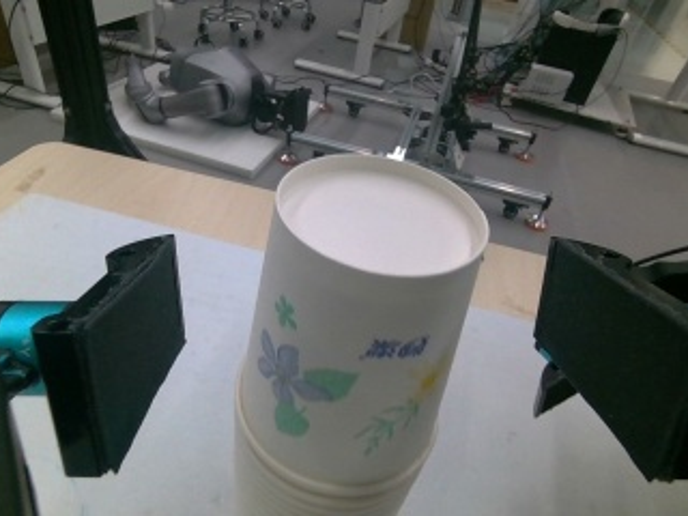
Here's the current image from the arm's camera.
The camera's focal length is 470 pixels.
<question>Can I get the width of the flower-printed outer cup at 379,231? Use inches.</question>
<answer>About 2.1 inches, judging by the image.</answer>
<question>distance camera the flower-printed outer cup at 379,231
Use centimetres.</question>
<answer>Its depth is about 11.5 centimetres.</answer>
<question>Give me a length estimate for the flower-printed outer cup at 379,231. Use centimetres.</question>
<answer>Estimated 9.7 centimetres.</answer>
